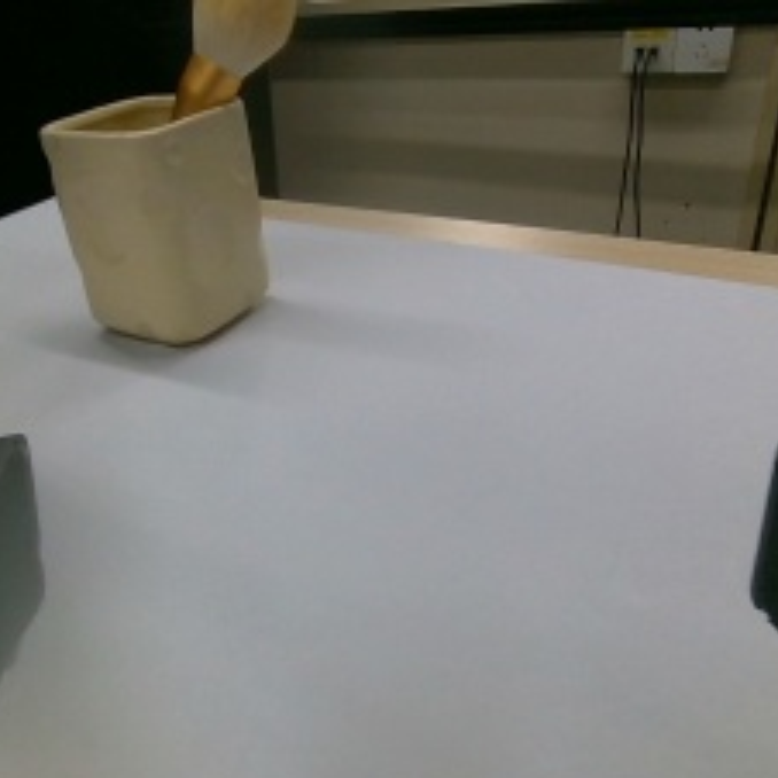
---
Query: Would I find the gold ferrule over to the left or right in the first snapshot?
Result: left
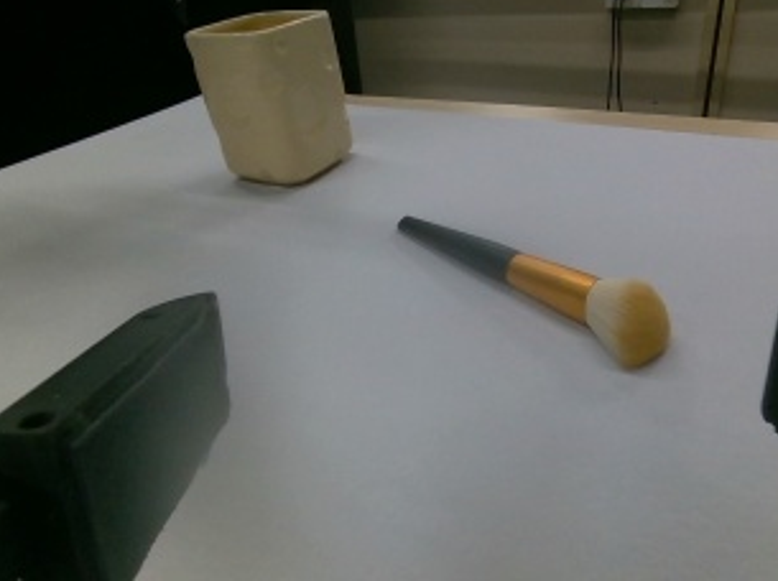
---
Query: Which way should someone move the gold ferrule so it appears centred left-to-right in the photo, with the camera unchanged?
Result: left
